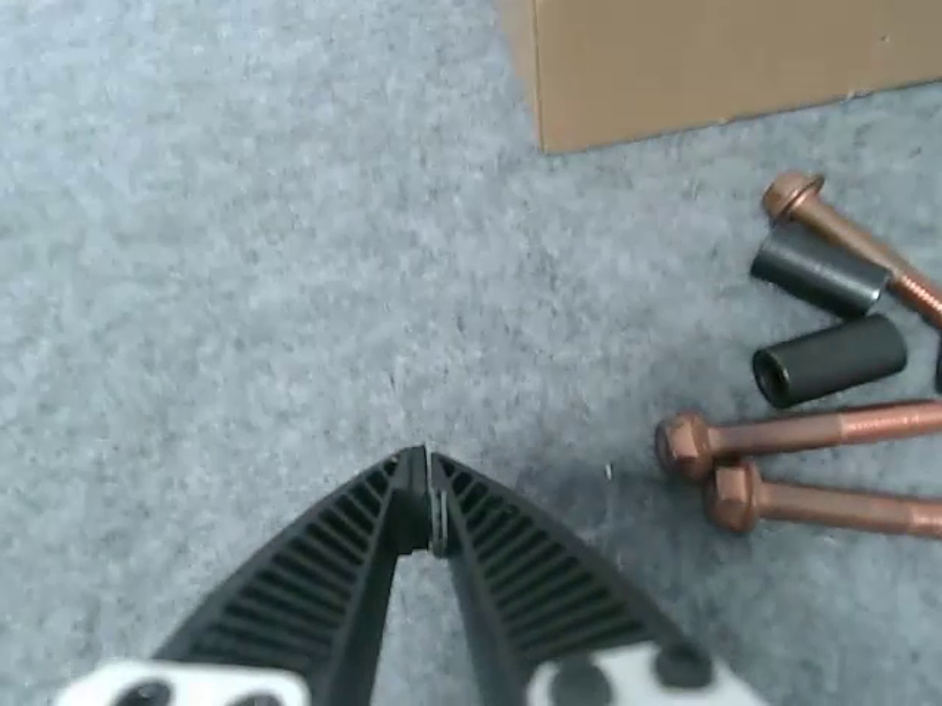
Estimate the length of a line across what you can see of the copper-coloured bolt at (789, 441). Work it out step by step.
Actual span ≈ 6.9 cm
Edge pixels: (655, 448), (920, 435)
Span in pixels = sqrt((920 - 655)^2 + (448 - 435)^2) = 265 px
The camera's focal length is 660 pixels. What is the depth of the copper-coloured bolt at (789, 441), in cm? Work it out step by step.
Depth = focal length * actual span / span in pixels = 660 * 6.9 / 265 = 17.2 cm
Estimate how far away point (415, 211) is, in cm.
24.4
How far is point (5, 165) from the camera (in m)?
0.291
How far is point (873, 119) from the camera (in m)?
0.238
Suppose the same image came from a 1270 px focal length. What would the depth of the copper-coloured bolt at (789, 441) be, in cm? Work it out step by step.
Depth = focal length * actual span / span in pixels = 1270 * 6.9 / 265 = 33.1 cm
